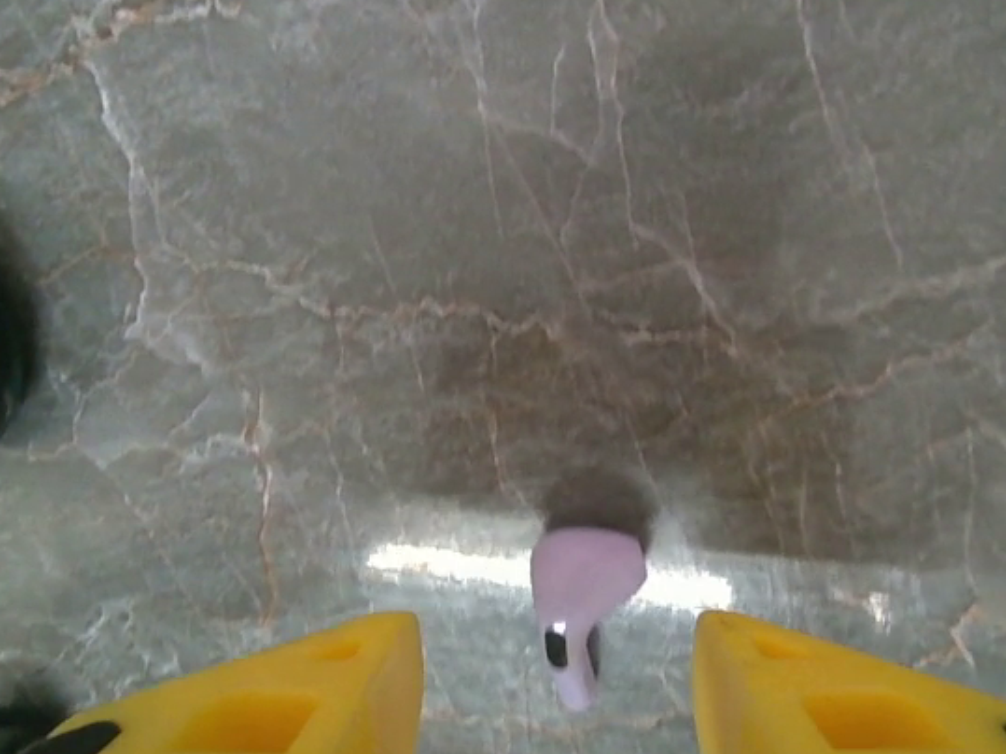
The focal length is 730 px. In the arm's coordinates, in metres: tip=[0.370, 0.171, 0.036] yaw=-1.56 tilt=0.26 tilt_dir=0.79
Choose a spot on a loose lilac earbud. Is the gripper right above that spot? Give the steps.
Loose lilac earbud: at (583, 609)
Spot straight below the gripper: (565, 616)
Offset right in the picture ≈ 0.002 m
Offset up in the picture ≈ 0.001 m
Picture right, in the arm's axes = (cos(yaw), sin(yaw)) = (cos(-1.56), sin(-1.56)) = (0.011, -1.000)
Picture up, in the arm's axes = (-sin(yaw), cos(yaw)) = (1.000, 0.011)
Move = offset right × picture right + offset up × picture up = 0.002 × (0.011, -1.000) + 0.001 × (1.000, 0.011) = (0.001, -0.002) m
New position = tip + move = (0.370, 0.171) + (0.001, -0.002) = (0.371, 0.169) m
Length of the move = √(0.001² + (-0.002)²) = 0.002 m
Lined up (within 0.02 m)? 0.002 < 0.02, so yes
